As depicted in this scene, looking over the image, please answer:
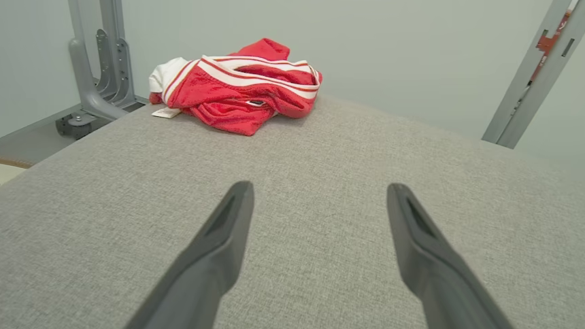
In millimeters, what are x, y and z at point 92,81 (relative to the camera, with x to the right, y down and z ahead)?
(-522, -219, 889)

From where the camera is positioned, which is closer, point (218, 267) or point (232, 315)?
point (218, 267)

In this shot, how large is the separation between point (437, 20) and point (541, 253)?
0.553 meters

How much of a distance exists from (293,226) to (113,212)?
0.133 metres

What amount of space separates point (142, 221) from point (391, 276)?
0.182 m

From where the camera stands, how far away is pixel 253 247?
0.764 feet

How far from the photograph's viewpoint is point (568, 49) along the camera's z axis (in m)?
0.605

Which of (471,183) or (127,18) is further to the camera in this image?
(127,18)

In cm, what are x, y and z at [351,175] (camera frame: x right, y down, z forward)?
(5.6, 1.0, 31.3)

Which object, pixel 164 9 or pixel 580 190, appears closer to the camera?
pixel 580 190

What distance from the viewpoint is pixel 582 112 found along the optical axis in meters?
0.643

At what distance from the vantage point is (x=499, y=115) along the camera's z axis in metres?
0.703

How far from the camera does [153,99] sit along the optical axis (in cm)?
41.7

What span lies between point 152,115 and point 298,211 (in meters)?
0.221

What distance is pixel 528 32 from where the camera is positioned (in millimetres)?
615

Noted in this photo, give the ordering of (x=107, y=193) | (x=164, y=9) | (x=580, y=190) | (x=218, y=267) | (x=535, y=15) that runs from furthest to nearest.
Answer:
1. (x=164, y=9)
2. (x=535, y=15)
3. (x=580, y=190)
4. (x=107, y=193)
5. (x=218, y=267)

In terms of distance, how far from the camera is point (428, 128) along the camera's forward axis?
451mm

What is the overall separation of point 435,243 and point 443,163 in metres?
0.310

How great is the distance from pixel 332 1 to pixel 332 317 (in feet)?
2.238

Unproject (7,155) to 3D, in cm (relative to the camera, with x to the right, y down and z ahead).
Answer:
(-64.7, -2.1, 76.4)

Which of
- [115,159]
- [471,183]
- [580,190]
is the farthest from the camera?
[580,190]

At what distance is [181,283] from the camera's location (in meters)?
0.068

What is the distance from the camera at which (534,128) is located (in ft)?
2.270
